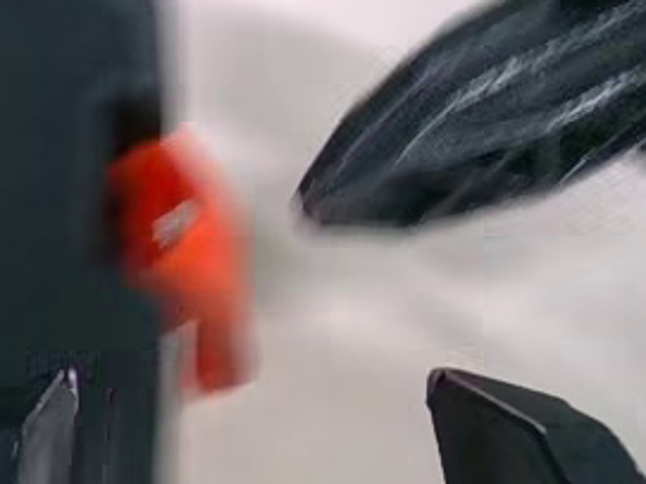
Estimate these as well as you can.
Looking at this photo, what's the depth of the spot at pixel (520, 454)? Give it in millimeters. 82 mm
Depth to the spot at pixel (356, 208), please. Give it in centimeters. 16.4 cm
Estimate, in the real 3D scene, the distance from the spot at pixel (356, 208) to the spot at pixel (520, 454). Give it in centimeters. 8.6 cm
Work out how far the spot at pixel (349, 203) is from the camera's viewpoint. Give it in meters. 0.163 m
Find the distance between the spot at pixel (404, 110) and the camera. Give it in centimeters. 16.5 cm
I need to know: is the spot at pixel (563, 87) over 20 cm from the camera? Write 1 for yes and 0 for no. 0
